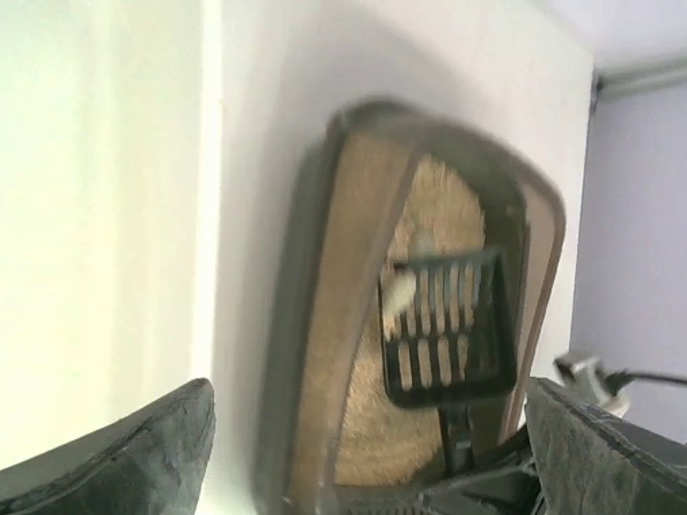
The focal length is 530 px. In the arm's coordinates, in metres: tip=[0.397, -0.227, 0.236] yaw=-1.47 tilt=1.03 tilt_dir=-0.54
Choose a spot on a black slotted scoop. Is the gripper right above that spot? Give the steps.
Black slotted scoop: at (449, 344)
Going straight down, the gripper lands at: (109, 331)
Gap right in the image ≈ 0.235 m
Gap up in the image ≈ -0.030 m
Image right, in the arm's axes = (cos(yaw), sin(yaw)) = (cos(-1.47), sin(-1.47)) = (0.101, -0.995)
Image up, in the arm's axes = (-sin(yaw), cos(yaw)) = (0.995, 0.101)
Move = gap right × image right + gap up × image up = 0.235 × (0.101, -0.995) + (-0.030) × (0.995, 0.101) = (-0.006, -0.237) m
Target = tip + move = (0.397, -0.227) + (-0.006, -0.237) = (0.391, -0.464) m
Length of the move = √((-0.006)² + (-0.237)²) = 0.237 m
Lined up (within 0.02 m)? 0.237 ≥ 0.02, so no
